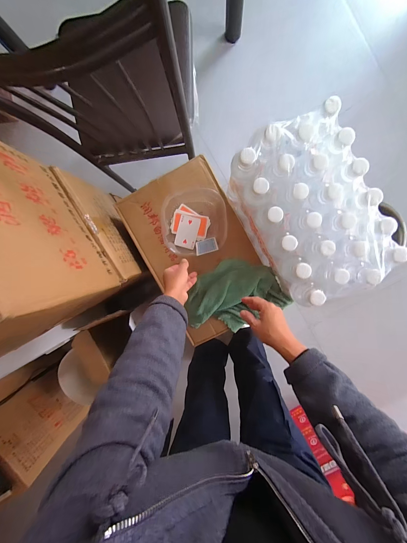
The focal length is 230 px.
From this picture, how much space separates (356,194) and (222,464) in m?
0.51

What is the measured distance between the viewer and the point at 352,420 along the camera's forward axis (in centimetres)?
30.6

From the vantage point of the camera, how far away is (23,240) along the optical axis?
0.32 metres

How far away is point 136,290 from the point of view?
1.11 meters

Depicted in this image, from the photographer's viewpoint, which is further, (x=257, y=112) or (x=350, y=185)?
(x=257, y=112)

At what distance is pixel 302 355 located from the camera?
0.37m

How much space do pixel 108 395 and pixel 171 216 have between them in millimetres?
472

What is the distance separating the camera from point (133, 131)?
1.918 feet

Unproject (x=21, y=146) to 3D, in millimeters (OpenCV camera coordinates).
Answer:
(-994, -678, 1282)

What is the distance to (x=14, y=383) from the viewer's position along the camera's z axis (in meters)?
0.88

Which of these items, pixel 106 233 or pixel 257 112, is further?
pixel 257 112

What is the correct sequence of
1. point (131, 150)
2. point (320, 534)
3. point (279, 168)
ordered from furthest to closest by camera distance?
point (131, 150) → point (279, 168) → point (320, 534)

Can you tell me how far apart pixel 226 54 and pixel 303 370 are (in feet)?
4.24

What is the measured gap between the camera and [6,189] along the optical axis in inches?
13.35

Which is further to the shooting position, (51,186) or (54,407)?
(54,407)

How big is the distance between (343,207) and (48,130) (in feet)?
2.19

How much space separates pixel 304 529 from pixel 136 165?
1.21 meters

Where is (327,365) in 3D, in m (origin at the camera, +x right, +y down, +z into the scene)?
(0.190, 0.145, 0.357)

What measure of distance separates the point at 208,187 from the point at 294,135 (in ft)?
0.81

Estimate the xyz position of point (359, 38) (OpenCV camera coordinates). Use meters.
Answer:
(0.671, -0.996, 1.031)

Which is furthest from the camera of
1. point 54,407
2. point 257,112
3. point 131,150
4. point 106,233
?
point 257,112

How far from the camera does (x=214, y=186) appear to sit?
64.0cm

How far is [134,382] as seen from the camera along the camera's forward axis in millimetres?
317
